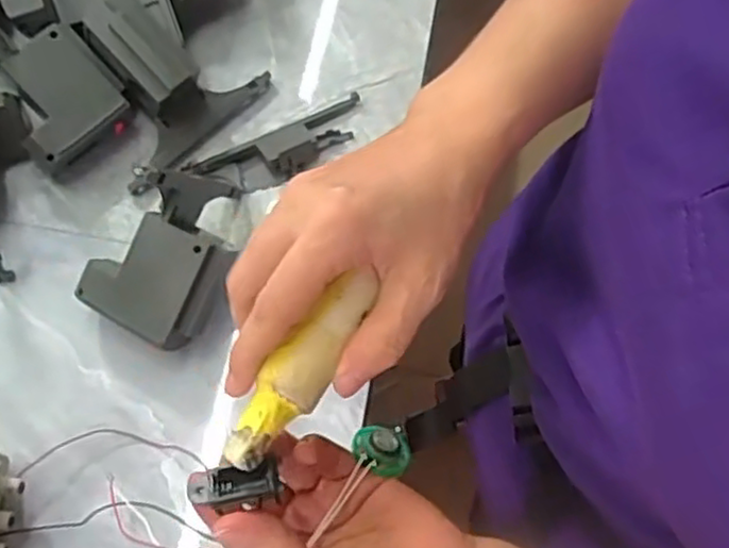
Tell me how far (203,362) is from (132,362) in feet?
0.16

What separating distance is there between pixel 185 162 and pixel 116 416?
0.19 meters

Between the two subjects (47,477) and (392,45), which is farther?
(392,45)

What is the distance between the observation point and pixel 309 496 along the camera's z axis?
32.8cm

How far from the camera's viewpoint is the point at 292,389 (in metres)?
0.28

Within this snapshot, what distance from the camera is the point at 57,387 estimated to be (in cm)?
48.0

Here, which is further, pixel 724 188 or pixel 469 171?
pixel 469 171

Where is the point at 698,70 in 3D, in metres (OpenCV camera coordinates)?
(0.104, -0.063, 0.229)

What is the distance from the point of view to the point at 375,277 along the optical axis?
0.28 meters

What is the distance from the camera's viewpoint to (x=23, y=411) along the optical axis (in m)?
0.47

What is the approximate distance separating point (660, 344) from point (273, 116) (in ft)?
1.29

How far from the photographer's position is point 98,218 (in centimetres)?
52.7

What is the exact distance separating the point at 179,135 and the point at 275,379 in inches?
12.49

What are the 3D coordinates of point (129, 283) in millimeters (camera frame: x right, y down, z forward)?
(-147, 6, 454)

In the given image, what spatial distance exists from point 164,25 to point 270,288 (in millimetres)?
350

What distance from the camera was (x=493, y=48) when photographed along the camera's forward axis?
1.031 feet

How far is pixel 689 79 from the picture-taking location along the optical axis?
232 mm

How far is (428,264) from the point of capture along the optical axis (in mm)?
277

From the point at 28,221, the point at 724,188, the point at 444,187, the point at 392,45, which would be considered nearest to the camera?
the point at 724,188

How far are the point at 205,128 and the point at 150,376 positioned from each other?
19.0 cm

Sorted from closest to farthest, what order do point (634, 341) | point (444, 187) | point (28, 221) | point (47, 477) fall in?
point (634, 341) → point (444, 187) → point (47, 477) → point (28, 221)

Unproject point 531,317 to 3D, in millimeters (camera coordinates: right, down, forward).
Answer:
(74, 19, 321)

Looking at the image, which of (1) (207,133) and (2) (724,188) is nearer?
(2) (724,188)
